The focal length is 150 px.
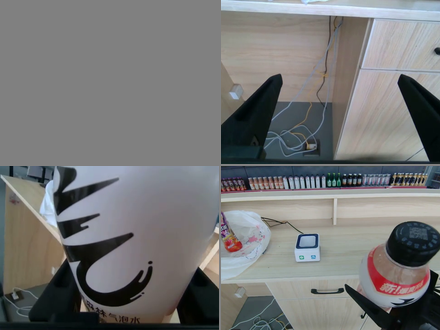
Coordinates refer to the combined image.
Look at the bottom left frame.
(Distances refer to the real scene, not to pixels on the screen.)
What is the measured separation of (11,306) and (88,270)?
1575 mm

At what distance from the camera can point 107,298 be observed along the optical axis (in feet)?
0.22

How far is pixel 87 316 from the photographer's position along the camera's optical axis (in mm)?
63

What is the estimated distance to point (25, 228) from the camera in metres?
1.19

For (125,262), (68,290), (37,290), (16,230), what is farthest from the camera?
(37,290)

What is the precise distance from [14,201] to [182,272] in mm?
1272

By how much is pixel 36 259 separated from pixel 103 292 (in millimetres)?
1469

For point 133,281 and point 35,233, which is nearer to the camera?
point 133,281

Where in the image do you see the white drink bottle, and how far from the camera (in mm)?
(138,234), 50 mm

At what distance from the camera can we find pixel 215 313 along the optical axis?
0.06m

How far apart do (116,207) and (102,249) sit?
1.6 centimetres

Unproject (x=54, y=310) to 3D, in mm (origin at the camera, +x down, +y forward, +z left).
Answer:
(28, 69, 25)

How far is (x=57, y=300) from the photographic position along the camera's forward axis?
0.07 m

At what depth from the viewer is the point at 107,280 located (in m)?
0.06

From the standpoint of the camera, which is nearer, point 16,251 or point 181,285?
point 181,285

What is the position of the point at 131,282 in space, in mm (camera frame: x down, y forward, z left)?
(14, 61, -9)

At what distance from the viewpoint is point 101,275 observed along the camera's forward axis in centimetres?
6.2

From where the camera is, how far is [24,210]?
3.699ft
